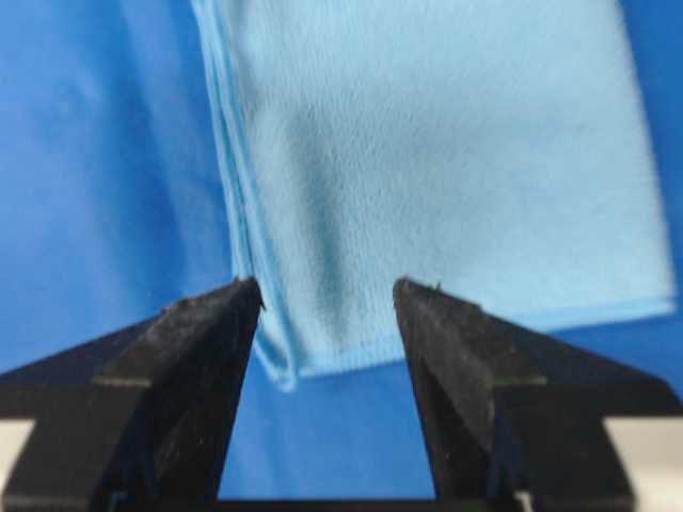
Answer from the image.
**So how far away from us is the towel @ 449,160 in this picture?
1. 0.239 m 2. 0.444 m**
1

**For this image, is point 221,85 less than 0.1 m away from the camera?
1. Yes 2. No**
2

**From this vantage point, how far off is point 414,129?
1. 0.240 m 2. 0.404 m 3. 0.142 m**
1

**I want to know how far the towel @ 449,160 is from point 680,84.
1. 0.090 m 2. 0.044 m 3. 0.022 m**
1

**Please estimate how far point 497,170 lies from point 414,129.
1. 0.010 m 2. 0.018 m 3. 0.032 m**
3

